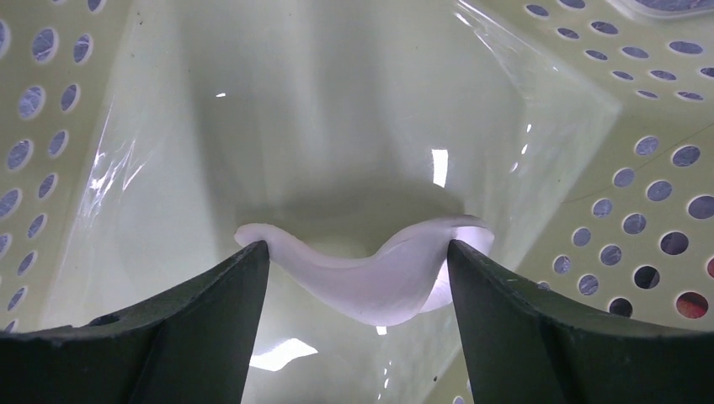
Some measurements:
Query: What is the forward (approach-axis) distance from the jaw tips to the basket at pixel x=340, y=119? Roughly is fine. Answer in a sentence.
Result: Depth-wise, along the approach, the basket lies in front of the fingers by 36 mm.
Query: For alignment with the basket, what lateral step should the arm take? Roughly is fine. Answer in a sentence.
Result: Measured left/right from the fingertips, the basket sits 7 mm to the left.
